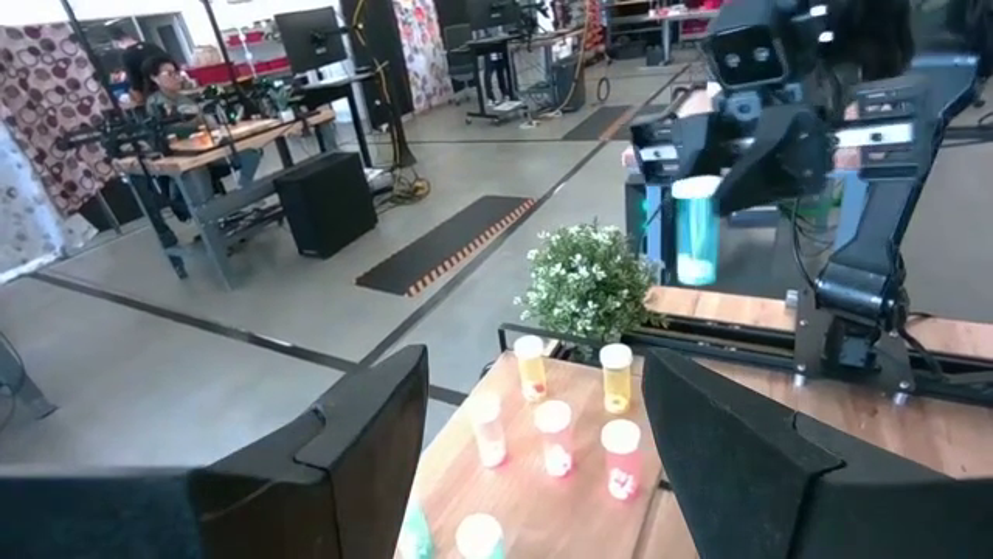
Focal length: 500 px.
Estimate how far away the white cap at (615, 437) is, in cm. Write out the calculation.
Actual size: about 2.8 cm
Opposite edges: (601, 437), (640, 437)
Size in pixels = 640 - 601 = 39 px
Depth = focal length * actual size / size in pixels = 500 * 2.8 / 39 = 35.9 cm
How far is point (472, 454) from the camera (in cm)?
44.2
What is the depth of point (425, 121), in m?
6.352
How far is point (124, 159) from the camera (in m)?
3.230
